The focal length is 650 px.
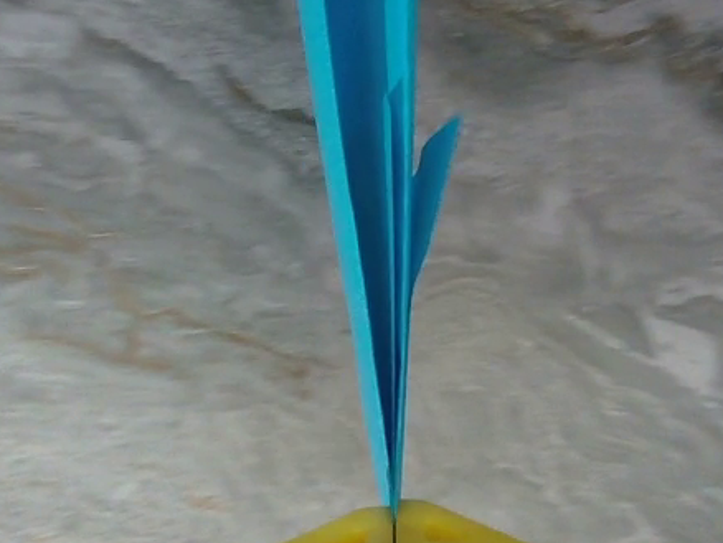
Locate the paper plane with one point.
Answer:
(360, 146)

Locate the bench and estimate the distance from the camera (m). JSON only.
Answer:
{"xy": [713, 276], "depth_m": 0.225}

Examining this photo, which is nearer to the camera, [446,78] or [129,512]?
[129,512]

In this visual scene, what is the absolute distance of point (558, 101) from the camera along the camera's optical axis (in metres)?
0.22

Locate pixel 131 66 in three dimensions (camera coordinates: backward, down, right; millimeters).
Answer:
(-202, -63, -71)

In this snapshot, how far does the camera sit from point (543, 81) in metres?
0.22

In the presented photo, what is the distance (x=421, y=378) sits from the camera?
209mm

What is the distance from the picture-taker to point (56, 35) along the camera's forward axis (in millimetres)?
200

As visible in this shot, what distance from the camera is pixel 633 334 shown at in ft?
0.72

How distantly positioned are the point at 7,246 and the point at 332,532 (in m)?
0.16

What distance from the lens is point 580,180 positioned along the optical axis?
22.0 centimetres

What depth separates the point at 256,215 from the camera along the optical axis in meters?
0.20

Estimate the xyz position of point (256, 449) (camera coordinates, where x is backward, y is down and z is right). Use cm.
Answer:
(-20.0, 5.6, -3.3)

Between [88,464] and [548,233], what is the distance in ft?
0.54

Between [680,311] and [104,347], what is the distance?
0.19 m

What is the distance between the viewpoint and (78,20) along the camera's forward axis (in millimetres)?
201

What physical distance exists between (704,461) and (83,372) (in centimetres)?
21.0

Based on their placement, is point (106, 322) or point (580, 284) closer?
point (106, 322)
